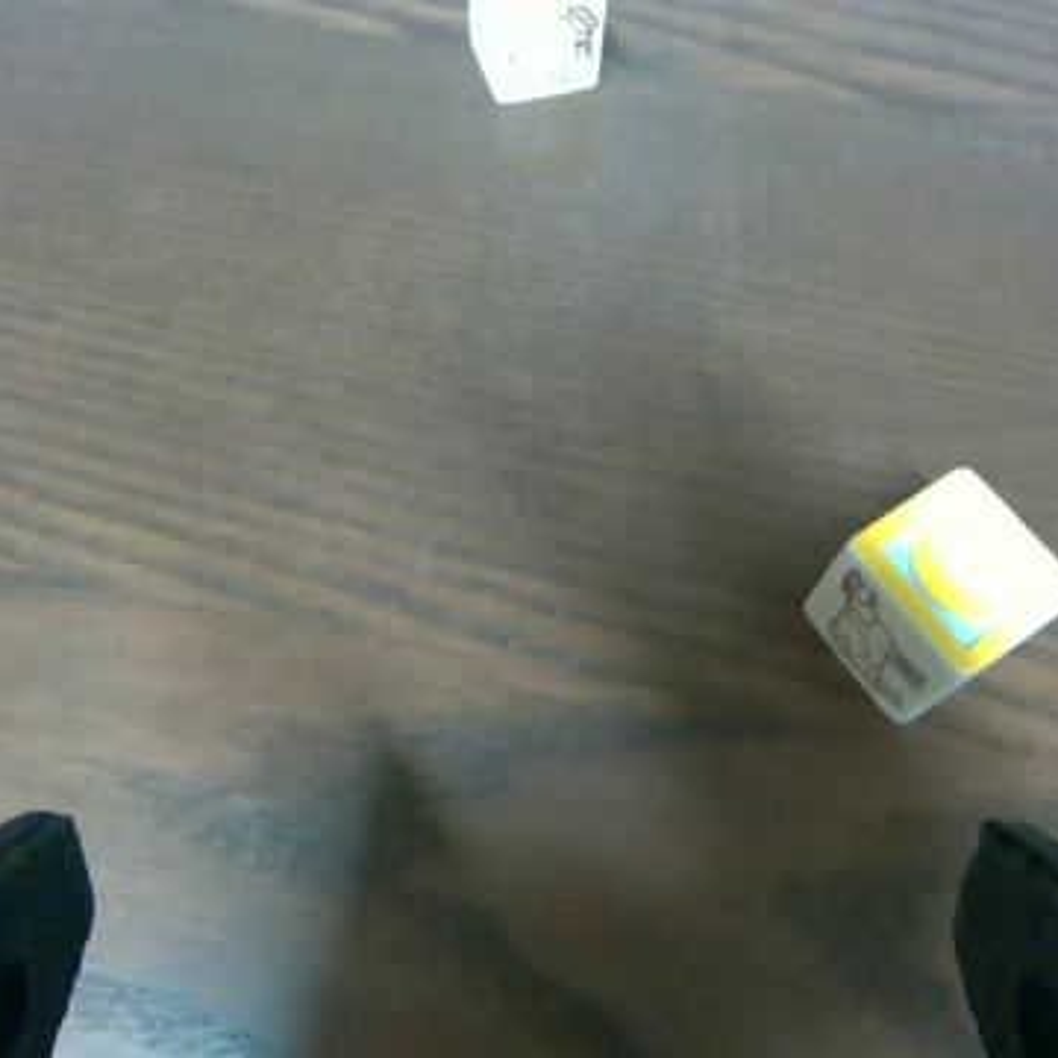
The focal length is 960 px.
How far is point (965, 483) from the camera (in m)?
0.171
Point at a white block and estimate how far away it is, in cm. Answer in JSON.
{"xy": [941, 586], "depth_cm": 16.3}
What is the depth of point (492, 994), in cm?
16.3
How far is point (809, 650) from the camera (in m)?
0.191
